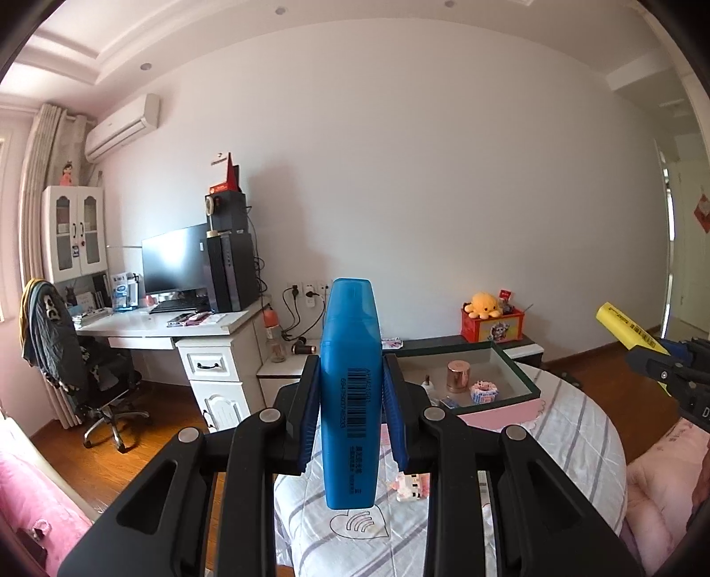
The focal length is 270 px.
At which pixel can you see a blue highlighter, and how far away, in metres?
[351,391], 0.100 metres

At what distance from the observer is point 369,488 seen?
95 mm

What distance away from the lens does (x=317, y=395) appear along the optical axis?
98mm

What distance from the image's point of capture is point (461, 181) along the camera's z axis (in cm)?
137.6

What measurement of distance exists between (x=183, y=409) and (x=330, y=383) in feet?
6.549

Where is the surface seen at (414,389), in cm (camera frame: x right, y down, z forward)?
(2.4, 3.6, 9.5)

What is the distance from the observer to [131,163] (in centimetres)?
142.2

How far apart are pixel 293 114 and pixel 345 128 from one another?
0.327 metres

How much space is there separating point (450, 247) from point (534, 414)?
1.219 m

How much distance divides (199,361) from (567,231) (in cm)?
228.0

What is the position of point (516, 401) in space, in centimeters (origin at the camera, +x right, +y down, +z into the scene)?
(26.9, 17.5, 35.4)

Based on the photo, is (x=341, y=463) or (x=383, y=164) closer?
(x=341, y=463)

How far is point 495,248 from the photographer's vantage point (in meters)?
1.439

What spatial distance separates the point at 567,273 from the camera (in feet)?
4.706

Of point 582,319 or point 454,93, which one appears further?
point 582,319

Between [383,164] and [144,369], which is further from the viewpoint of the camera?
[144,369]

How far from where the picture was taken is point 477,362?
0.580 m

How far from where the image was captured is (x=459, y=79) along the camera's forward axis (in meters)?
1.235
